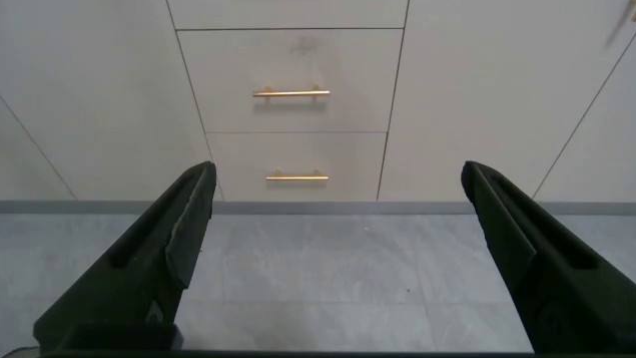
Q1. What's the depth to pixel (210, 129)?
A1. Roughly 74.8 cm.

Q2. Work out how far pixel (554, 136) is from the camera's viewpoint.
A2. Roughly 76.9 cm.

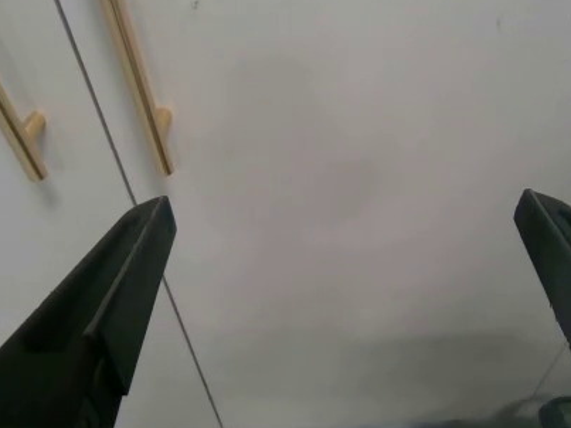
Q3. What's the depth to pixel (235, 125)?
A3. Roughly 29.1 cm.

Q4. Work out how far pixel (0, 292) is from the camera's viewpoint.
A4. Roughly 40.0 cm.

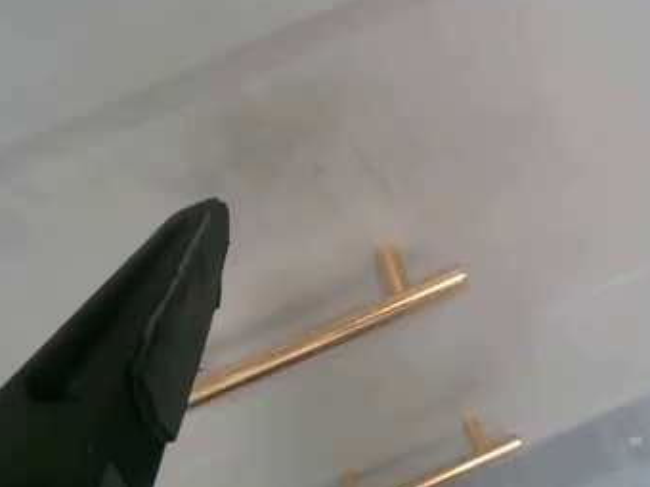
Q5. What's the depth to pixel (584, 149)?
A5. Roughly 26.4 cm.

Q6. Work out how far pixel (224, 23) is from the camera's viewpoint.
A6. Roughly 19.4 cm.

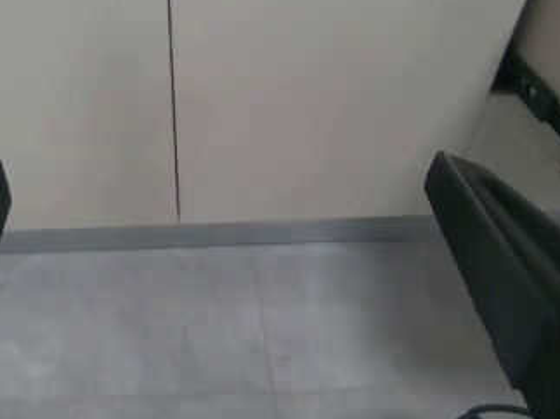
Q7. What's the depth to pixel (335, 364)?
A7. Roughly 87.9 cm.

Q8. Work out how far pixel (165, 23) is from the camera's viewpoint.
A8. Roughly 64.9 cm.

